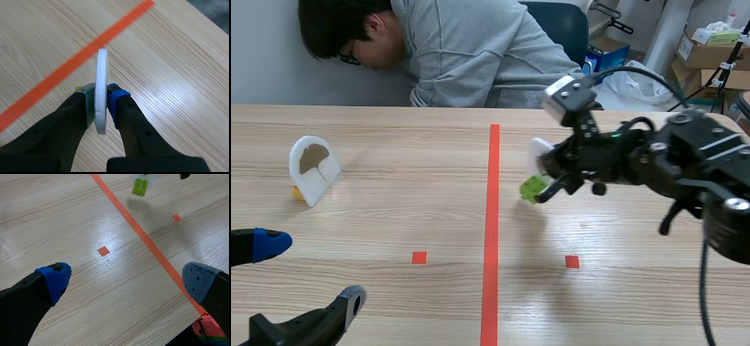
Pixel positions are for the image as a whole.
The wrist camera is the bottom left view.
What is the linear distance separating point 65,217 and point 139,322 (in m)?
0.278

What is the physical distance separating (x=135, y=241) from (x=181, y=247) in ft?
0.344

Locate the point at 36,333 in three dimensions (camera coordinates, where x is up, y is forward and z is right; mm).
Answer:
(-116, 229, -131)

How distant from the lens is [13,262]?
275mm

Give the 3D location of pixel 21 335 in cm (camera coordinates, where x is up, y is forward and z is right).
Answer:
(-3.6, 6.9, -4.7)

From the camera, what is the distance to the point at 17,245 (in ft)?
0.954

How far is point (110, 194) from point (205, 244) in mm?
264

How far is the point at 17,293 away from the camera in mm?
65

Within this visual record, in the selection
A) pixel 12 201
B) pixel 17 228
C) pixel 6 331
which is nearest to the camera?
pixel 6 331

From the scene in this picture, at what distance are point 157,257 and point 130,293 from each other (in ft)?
0.329

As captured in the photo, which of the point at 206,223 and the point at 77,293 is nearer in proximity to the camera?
the point at 77,293

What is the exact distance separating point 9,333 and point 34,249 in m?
0.264

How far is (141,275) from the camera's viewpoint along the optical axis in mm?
282

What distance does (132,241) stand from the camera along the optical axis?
313mm

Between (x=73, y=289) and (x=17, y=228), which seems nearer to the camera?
(x=73, y=289)

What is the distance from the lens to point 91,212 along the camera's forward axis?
33.9 centimetres

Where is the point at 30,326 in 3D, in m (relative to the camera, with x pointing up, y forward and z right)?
(-0.034, 0.074, -0.046)

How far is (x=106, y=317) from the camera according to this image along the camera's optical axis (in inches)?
9.71

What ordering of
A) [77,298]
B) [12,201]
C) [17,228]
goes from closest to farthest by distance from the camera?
[77,298] < [17,228] < [12,201]

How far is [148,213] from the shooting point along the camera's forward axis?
0.348 m

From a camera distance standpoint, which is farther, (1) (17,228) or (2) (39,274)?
(1) (17,228)

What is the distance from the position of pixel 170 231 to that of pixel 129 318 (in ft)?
0.716

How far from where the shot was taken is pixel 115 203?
355 mm
